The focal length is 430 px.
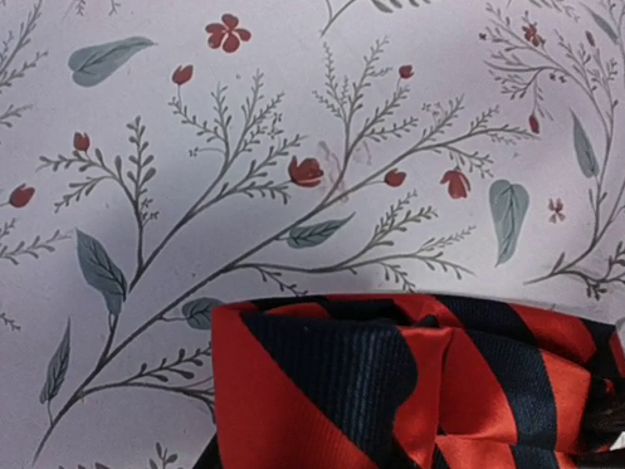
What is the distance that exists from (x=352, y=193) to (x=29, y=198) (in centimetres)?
10.9

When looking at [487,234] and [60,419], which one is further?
[487,234]

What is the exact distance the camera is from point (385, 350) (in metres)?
0.07

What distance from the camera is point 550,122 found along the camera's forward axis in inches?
6.50

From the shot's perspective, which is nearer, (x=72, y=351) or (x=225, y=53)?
(x=72, y=351)

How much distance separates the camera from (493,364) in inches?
4.87

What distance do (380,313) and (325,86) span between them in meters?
0.08

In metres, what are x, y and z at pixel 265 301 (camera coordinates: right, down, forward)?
(-0.014, 0.020, 0.128)

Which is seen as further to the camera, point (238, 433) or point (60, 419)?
point (60, 419)

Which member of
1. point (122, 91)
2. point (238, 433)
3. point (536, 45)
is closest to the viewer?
point (238, 433)

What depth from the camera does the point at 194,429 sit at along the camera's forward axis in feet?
0.39

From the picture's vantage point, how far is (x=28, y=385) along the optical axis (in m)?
0.11

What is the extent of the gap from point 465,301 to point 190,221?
0.10 meters

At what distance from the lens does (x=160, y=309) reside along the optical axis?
4.89 inches

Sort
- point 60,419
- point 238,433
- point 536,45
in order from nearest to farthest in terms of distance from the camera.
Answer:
1. point 238,433
2. point 60,419
3. point 536,45

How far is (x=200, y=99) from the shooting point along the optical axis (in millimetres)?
137

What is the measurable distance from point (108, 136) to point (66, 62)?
0.123 ft

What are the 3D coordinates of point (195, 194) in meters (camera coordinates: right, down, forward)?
(-0.037, -0.013, 0.132)

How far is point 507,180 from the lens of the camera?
15.5 cm

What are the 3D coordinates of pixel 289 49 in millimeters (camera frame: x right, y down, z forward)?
(-8, -67, 147)

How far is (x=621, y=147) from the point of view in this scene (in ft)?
0.57

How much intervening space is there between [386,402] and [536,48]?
7.17 inches
